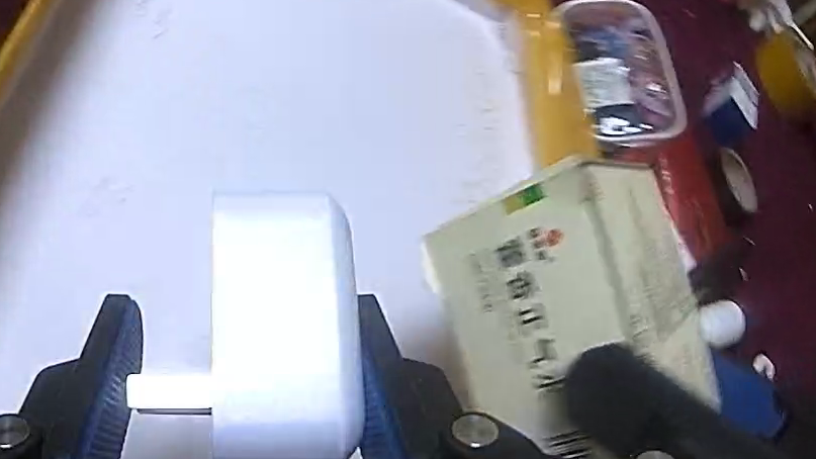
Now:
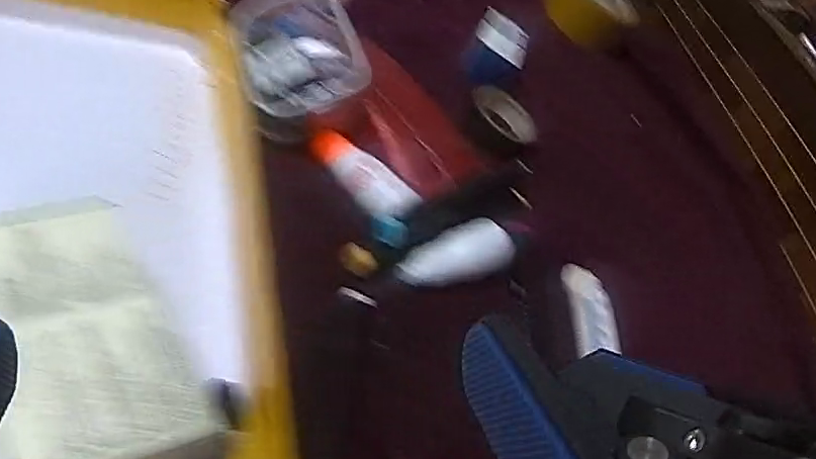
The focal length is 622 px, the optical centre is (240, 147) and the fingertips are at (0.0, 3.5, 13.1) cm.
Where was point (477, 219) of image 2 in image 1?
[728, 300]
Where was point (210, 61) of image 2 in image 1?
[517, 44]
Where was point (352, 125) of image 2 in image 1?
[645, 164]
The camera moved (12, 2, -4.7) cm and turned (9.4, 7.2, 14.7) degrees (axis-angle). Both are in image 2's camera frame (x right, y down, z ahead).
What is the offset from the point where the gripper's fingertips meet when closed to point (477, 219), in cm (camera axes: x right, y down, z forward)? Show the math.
In image 1: (728, 300)
Lens distortion: too large to triangulate
Depth ≈ 33.7 cm
Right of the camera ≈ 13.6 cm
Down from the camera ≈ 4.1 cm
Offset = (right, down, depth) - fingertips = (13.6, 4.1, 33.7) - (0.0, 3.5, 13.1) = (13.6, 0.6, 20.6) cm
If I closed now, would that point be between the fingertips? no
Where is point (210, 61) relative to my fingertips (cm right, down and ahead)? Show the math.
In image 1: (517, 44)
Lens distortion: too large to triangulate
Depth ≈ 36.7 cm
Right of the camera = (x - centre x) * depth / focal length = (210 - 240) * 36.7 / 622 = -1.8 cm
Down from the camera = (y - centre y) * depth / focal length = (61 - 147) * 36.7 / 622 = -5.1 cm
Offset = (right, down, depth) - fingertips = (-1.8, -5.1, 36.7) - (0.0, 3.5, 13.1) = (-1.8, -8.6, 23.6) cm
If I closed now, would that point be between the fingertips? no
